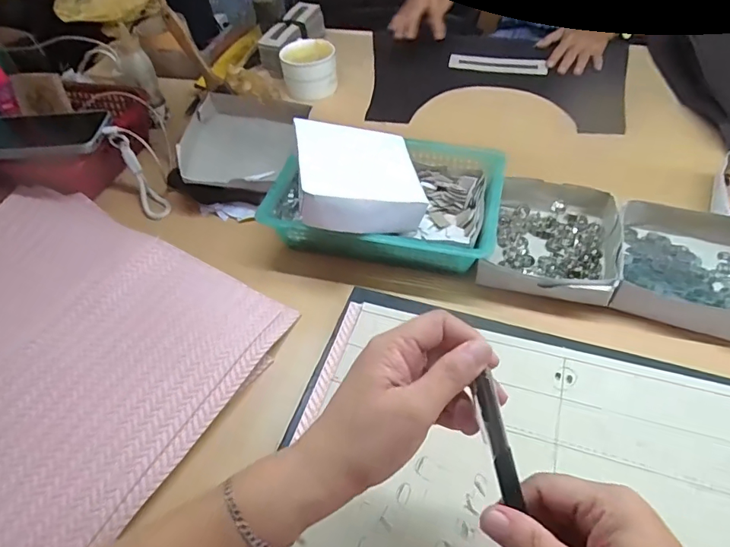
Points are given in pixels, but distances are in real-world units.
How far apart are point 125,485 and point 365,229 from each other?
300 mm

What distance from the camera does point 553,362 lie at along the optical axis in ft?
1.35

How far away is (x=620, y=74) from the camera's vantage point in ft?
2.48

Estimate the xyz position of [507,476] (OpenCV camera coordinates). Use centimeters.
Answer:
(8.0, 11.4, 27.0)

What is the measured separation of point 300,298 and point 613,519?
339 millimetres

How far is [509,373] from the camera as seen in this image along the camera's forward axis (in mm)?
405

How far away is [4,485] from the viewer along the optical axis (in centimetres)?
37.5

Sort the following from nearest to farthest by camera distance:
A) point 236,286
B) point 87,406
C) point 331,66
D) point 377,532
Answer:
point 377,532, point 87,406, point 236,286, point 331,66

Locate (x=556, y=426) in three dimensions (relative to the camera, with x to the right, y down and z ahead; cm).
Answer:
(15.0, 12.0, 37.9)

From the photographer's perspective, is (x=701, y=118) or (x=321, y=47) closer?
(x=701, y=118)

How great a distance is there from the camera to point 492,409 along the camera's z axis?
0.897ft

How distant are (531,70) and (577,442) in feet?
2.05

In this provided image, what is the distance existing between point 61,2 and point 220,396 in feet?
5.85

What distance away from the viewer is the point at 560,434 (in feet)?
1.23

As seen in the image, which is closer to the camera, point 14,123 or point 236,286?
point 236,286

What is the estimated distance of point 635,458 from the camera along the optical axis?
1.175 feet

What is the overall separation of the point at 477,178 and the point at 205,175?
0.34m

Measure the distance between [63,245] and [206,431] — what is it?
11.87 inches

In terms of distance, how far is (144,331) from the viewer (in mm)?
470

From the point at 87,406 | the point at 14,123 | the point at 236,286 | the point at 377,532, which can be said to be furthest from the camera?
the point at 14,123

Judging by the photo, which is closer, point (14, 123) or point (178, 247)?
point (178, 247)

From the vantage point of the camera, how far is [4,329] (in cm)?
47.8

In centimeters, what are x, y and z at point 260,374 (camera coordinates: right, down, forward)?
(-9.7, 9.3, 44.7)
